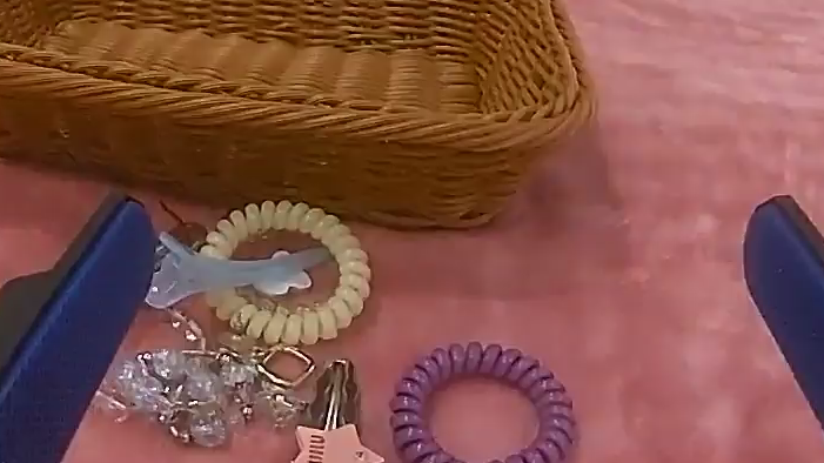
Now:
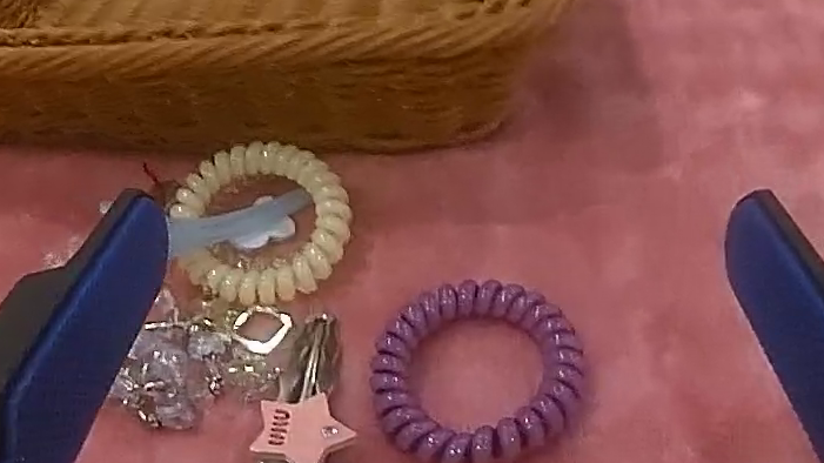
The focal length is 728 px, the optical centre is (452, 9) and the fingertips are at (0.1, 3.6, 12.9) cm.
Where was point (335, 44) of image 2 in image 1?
[387, 126]
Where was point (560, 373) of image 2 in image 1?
[555, 422]
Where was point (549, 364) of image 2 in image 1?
[544, 416]
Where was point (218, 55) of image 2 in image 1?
[275, 119]
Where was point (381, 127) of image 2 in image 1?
[396, 204]
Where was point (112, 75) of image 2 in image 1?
[161, 118]
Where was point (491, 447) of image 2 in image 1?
out of view
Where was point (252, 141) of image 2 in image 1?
[281, 199]
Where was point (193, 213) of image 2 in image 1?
[222, 255]
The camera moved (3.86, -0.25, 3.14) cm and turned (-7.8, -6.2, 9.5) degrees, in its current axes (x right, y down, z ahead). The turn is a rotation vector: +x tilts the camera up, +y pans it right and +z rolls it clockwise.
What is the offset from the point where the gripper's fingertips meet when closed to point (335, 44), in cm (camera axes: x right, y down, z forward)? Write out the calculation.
Same point in image 1: (387, 126)
Lens distortion: small
With the camera's turn undone = (387, 126) rotated by (7.8, 6.2, -9.5) degrees = (478, 29)
Parallax in x = 478 - 335 = 143 px
Pixels from centre = 478 - 452 = 26 px
Depth = (focal length * move right - pixels from centre * move ahead) / parallax = (728 * 3.86 - 26 * 3.14) / 143 = (2810.08 - 81.64) / 143 = 2728.44 / 143 = 19.1 cm
Right of the camera = (x - centre x) * depth / focal length = (335 - 452) * 19.1 / 728 = -3.1 cm
Down from the camera = (y - centre y) * depth / focal length = (44 - 9) * 19.1 / 728 = 0.9 cm
From the fingertips = (right, down, depth) - fingertips = (-3.1, 0.9, 19.1) - (0.1, 3.6, 12.9) = (-3.2, -2.7, 6.2) cm
Would the fingertips close on that exact spot? no
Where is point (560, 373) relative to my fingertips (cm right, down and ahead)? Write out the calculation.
Same point in image 1: (555, 422)
Lens distortion: too large to triangulate
Estimated depth ≈ 15.2 cm
Right of the camera ≈ 2.5 cm
Down from the camera ≈ 8.4 cm
From the fingertips = (right, down, depth) - fingertips = (2.5, 8.4, 15.2) - (0.1, 3.6, 12.9) = (2.4, 4.8, 2.3) cm
Would the fingertips close on that exact spot? no
